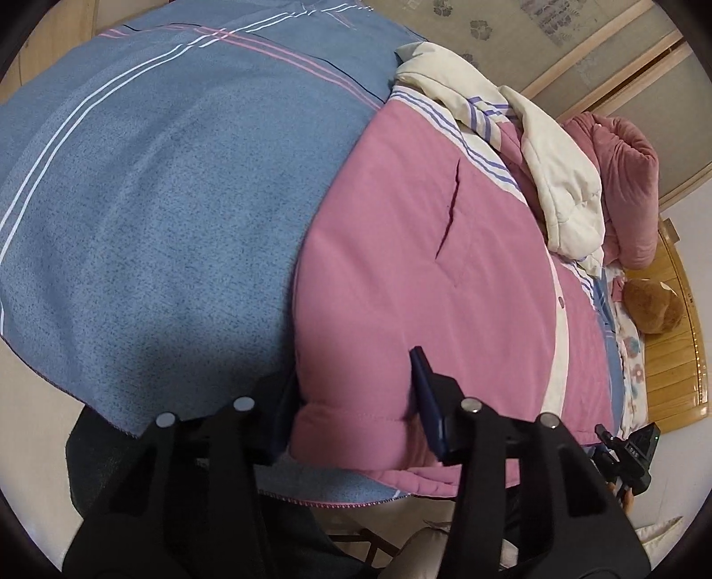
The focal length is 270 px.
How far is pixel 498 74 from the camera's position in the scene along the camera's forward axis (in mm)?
735

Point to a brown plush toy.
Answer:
(649, 307)

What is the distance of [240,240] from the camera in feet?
0.386

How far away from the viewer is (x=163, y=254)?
0.320ft

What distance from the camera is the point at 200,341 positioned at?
9.8 cm

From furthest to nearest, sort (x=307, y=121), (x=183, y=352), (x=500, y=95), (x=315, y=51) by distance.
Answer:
(x=500, y=95) > (x=315, y=51) > (x=307, y=121) > (x=183, y=352)

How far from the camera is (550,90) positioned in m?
0.702

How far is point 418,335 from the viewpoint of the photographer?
0.125 m

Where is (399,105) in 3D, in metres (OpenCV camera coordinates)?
(0.038, -0.157, 0.203)

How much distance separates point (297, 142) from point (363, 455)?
6.51 inches

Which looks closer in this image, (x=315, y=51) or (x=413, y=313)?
(x=413, y=313)

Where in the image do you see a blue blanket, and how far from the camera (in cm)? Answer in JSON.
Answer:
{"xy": [147, 214], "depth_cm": 9.6}

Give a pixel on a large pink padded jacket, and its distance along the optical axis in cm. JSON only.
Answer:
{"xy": [427, 285], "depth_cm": 14.1}

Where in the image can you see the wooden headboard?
[676,356]

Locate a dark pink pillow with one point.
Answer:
(623, 178)

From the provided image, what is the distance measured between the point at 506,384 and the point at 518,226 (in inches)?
6.26

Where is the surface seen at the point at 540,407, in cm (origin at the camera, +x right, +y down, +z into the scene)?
(16.4, 11.1, 18.5)

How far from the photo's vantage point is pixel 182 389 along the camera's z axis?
8.9cm

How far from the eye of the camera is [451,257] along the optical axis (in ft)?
0.531

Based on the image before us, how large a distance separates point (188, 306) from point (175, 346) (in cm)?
1.8

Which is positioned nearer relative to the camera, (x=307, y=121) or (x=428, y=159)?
(x=307, y=121)

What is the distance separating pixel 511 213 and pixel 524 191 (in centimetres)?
12.1
